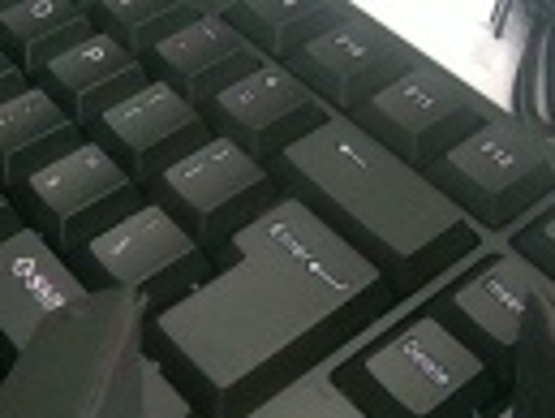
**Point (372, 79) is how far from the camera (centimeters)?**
Around 18cm.

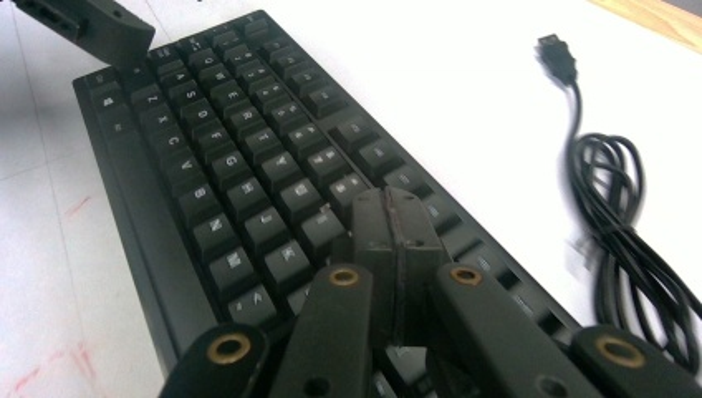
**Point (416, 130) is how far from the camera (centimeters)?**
Around 20cm.

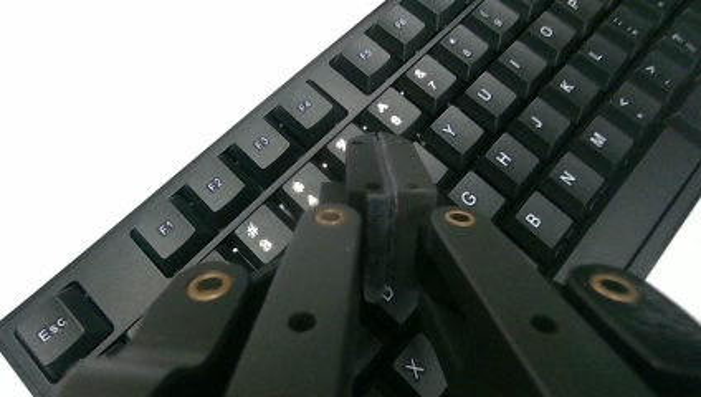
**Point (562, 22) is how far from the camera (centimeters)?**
Around 13cm.

